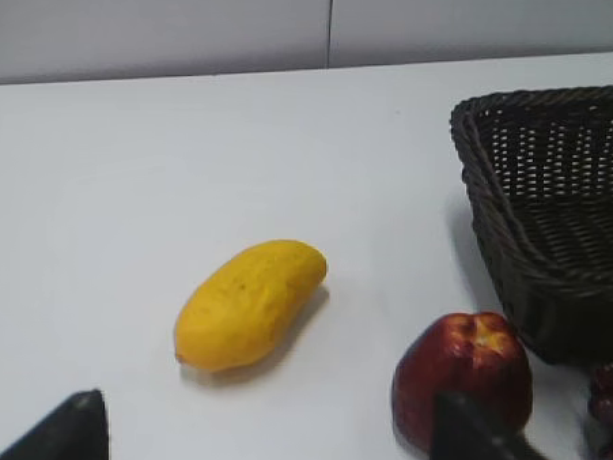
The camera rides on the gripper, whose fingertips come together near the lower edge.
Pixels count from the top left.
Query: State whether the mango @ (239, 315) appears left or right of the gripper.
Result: left
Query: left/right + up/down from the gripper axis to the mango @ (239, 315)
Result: left: 0.013 metres, then down: 0.106 metres
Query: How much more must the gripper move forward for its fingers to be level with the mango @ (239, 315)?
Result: approximately 0.277 metres
